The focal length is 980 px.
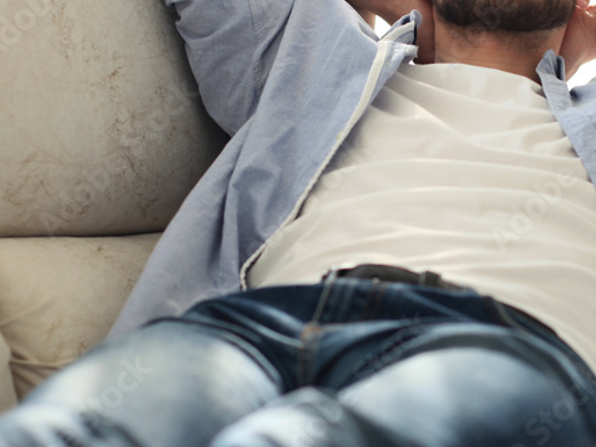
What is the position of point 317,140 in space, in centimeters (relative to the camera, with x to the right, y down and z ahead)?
(2, -9, 111)

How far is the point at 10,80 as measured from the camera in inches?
38.8

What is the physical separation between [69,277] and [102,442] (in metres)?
0.43

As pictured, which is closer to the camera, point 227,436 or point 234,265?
point 227,436

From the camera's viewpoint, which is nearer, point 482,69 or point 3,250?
point 3,250

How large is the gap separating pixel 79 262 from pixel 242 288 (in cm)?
17

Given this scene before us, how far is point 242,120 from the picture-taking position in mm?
1182

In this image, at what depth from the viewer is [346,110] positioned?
3.63ft

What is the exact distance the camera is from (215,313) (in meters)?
0.85

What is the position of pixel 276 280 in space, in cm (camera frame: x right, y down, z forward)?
(-2, 6, 102)

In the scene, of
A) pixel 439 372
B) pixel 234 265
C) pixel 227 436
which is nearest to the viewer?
pixel 227 436

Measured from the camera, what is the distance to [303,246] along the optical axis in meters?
1.01

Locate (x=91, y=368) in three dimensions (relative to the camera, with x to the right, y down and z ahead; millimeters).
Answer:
(-139, 99, 692)

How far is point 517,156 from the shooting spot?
1037mm

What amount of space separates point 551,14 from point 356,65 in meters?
0.32

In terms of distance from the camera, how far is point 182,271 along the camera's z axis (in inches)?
40.8

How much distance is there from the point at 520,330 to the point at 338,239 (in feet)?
0.80

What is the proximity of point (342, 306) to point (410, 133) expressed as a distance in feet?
1.08

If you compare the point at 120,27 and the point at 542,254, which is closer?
the point at 542,254

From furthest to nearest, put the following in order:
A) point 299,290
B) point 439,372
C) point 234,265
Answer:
point 234,265, point 299,290, point 439,372

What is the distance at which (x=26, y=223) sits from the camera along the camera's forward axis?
1.01 m

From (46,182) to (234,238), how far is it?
0.64ft

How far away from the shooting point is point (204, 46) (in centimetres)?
115
